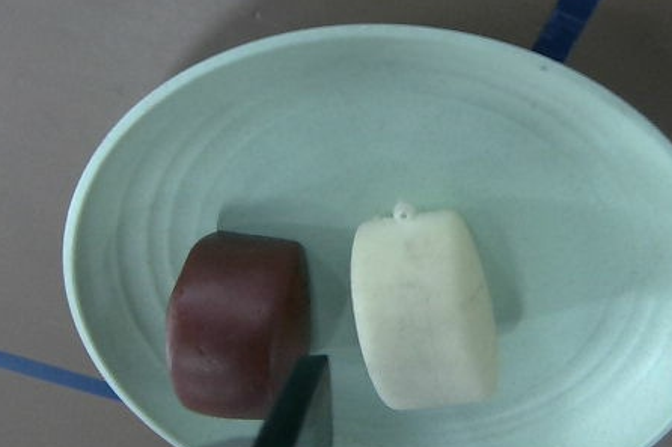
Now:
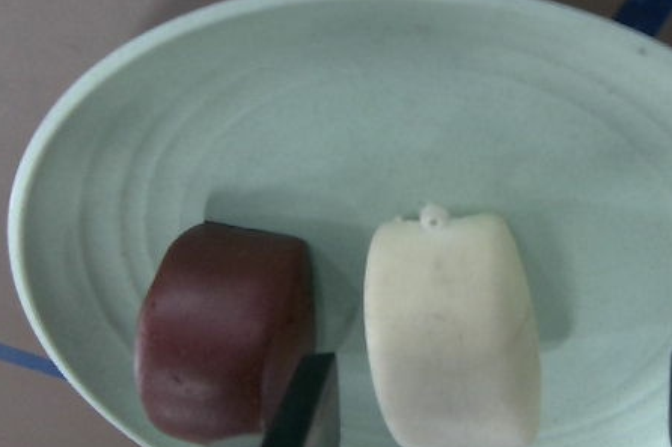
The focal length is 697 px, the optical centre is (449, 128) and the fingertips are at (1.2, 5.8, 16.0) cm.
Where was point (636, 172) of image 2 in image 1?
[560, 171]
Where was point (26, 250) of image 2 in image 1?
[76, 256]
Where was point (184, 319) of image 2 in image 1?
[205, 303]
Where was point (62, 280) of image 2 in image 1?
[101, 284]
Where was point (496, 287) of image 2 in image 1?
[454, 261]
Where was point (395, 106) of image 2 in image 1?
[371, 126]
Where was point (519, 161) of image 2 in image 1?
[468, 166]
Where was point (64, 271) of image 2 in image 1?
[102, 276]
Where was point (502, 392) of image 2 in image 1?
[462, 342]
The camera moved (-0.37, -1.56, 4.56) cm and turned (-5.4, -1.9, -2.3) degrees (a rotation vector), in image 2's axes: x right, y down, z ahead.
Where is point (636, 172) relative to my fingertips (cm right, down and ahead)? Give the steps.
Same point in image 1: (560, 171)
Lens distortion: small
Corrected for the turn = (560, 171) rotated by (5.4, 1.9, 2.3) degrees = (583, 110)
Parallax in y = 110 − 172 = -62 px
Pixels from centre = 110 − 128 = -18 px
Depth = (focal length × move down − pixels from centre × move ahead) / parallax = (697 × (-1.56) − (-18) × 4.56) / (-62) = (-1087.32 − (-82.08)) / (-62) = -1005.24 / (-62) = 16.2 cm
Right of the camera = (x − centre x) × depth / focal length = (636 − 449) × 16.2 / 697 = 4.3 cm
Down from the camera = (y − centre y) × depth / focal length = (172 − 128) × 16.2 / 697 = 1.0 cm
Offset = (right, down, depth) − fingertips = (4.3, 1.0, 16.2) − (1.2, 5.8, 16.0) = (3.1, -4.8, 0.2) cm
Between the fingers? no
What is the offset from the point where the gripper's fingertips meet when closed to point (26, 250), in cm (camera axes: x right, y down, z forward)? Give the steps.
Same point in image 1: (76, 256)
Lens distortion: small
Corrected for the turn = (76, 256) rotated by (5.4, 1.9, 2.3) degrees = (106, 173)
Parallax in x = 106 − 26 = 80 px
Pixels from centre = 106 − 449 = -343 px
Depth = (focal length × move right − pixels from centre × move ahead) / parallax = (697 × (-0.37) − (-343) × 4.56) / 80 = (-257.89 − (-1564.08)) / 80 = 1306.19 / 80 = 16.3 cm
Right of the camera = (x − centre x) × depth / focal length = (26 − 449) × 16.3 / 697 = -9.9 cm
Down from the camera = (y − centre y) × depth / focal length = (250 − 128) × 16.3 / 697 = 2.9 cm
Offset = (right, down, depth) − fingertips = (-9.9, 2.9, 16.3) − (1.2, 5.8, 16.0) = (-11.1, -2.9, 0.3) cm
Between the fingers? no
